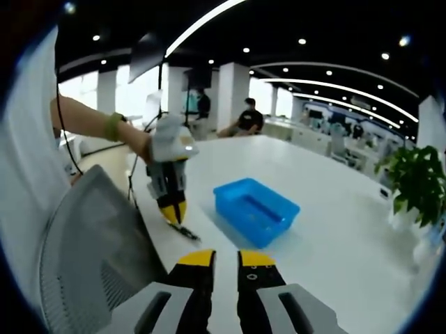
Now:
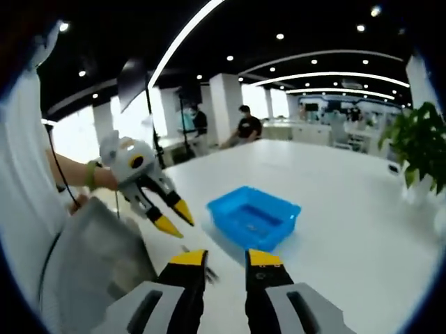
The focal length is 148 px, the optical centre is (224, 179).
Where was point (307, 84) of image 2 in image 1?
[316, 92]
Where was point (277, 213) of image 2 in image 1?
[277, 209]
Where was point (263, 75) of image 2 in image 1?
[275, 73]
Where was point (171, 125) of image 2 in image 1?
[174, 104]
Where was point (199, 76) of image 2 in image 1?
[211, 61]
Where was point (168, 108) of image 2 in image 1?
[174, 87]
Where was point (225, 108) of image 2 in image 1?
[230, 96]
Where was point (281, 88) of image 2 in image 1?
[290, 89]
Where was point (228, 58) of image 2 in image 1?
[244, 50]
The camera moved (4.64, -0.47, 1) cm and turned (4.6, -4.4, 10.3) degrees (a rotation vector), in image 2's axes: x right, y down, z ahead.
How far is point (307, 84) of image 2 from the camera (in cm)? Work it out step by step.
Same point in image 1: (316, 92)
Lens distortion: too large to triangulate
Depth by eye ≈ 440.5 cm
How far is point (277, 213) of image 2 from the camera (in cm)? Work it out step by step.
Same point in image 1: (277, 209)
Lens distortion: small
With the camera's turn undone = (277, 209) rotated by (-4.6, 4.4, -10.3) degrees = (297, 211)
Shift in x = 297 − 277 = 20 px
Pixels from centre = 297 − 224 = 73 px
Depth = (focal length × move right − pixels from centre × move ahead) ÷ shift = (148 × 4.64 − 73 × 1) ÷ 20 = (686.72 − 73) ÷ 20 = 613.72 ÷ 20 = 30.7 cm
